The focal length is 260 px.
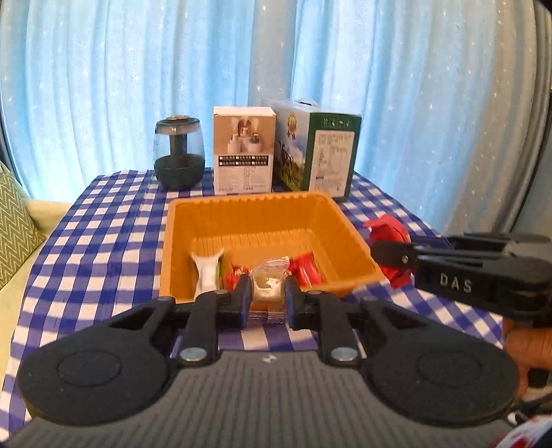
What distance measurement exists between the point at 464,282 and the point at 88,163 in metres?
1.136

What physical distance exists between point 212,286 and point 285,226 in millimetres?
189

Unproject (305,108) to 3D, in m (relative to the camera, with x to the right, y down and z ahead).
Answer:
(0.074, -0.226, 0.495)

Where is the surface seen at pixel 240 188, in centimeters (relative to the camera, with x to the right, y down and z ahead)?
(-6.5, -6.9, 59.0)

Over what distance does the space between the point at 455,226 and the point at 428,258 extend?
127.3cm

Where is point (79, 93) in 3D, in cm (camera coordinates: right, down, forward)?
(-70.3, -46.2, 67.8)

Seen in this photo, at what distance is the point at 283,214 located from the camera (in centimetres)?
44.9

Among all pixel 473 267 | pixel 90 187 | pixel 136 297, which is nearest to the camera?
pixel 473 267

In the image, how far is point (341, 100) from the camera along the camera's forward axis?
731 mm

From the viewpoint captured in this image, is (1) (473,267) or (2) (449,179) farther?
(2) (449,179)

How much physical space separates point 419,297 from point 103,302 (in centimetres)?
47.0

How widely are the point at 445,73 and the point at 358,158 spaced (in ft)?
1.618

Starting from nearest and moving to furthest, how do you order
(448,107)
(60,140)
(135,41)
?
(135,41), (448,107), (60,140)

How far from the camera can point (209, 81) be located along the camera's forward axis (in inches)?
29.33

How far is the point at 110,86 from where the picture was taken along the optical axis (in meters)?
0.699

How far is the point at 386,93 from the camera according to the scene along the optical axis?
29.59 inches

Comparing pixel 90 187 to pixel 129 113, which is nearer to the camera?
pixel 90 187

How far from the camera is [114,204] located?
50.8 cm

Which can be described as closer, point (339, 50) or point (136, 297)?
point (136, 297)

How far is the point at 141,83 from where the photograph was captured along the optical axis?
0.707 m

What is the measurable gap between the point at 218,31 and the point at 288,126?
468 mm

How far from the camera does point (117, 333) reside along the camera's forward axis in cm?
6.2

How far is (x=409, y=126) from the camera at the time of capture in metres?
0.793
